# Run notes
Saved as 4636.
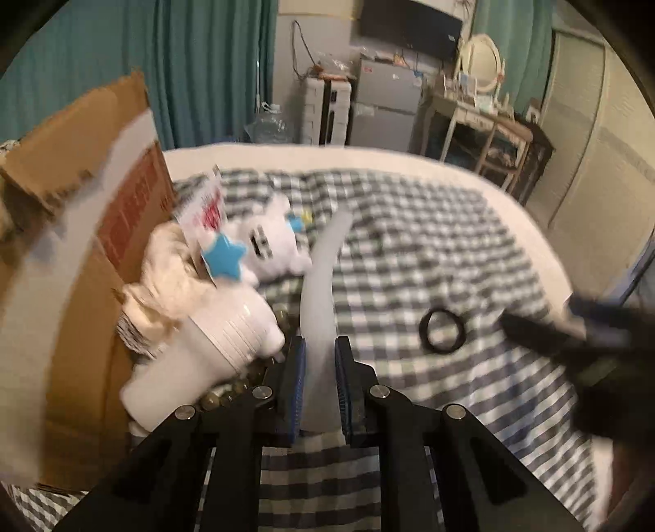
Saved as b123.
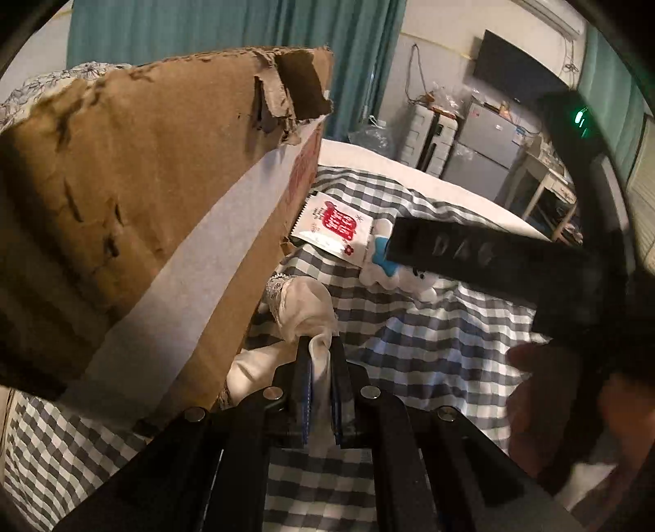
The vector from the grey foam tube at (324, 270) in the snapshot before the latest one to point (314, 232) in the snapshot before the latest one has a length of 5cm.
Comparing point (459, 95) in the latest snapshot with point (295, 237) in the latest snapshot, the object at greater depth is point (459, 95) in the latest snapshot.
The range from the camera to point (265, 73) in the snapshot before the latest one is 130cm.
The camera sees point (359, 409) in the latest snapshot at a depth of 7cm.
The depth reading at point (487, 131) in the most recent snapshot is 102cm.
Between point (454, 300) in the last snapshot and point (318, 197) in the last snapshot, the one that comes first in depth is point (454, 300) in the last snapshot.
